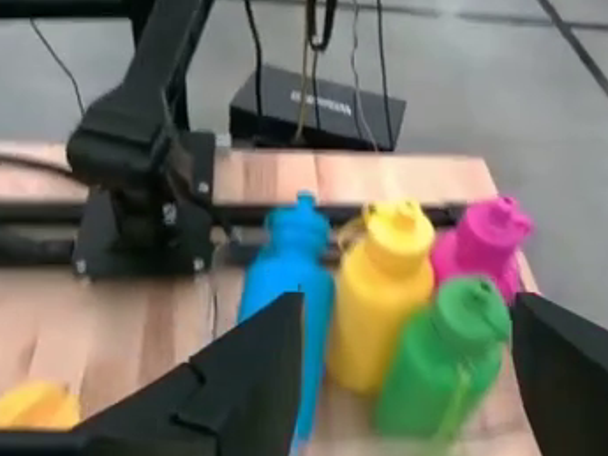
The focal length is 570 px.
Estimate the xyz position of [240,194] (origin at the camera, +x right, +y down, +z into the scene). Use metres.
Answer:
(-0.070, -0.038, 0.653)

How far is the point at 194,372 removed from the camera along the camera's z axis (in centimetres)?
7.4

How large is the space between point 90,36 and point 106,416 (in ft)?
8.812

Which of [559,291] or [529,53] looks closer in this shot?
[559,291]

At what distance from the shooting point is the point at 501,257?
403mm

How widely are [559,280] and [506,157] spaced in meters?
0.613

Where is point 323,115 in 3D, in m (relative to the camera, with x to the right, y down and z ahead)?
(0.067, -0.366, 1.845)

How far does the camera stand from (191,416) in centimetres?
6.3

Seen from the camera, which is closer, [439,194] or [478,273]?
[478,273]

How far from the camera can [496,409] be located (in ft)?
1.646

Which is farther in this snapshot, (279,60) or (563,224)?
(279,60)

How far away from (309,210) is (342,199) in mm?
195

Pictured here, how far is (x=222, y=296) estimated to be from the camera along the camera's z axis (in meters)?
0.567

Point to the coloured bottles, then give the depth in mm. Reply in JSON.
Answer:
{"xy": [381, 294], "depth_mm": 408}

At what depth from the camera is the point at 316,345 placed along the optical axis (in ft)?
1.398

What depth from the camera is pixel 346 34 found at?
105.58 inches

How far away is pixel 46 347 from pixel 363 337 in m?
0.282

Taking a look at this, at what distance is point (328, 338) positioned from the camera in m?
0.485
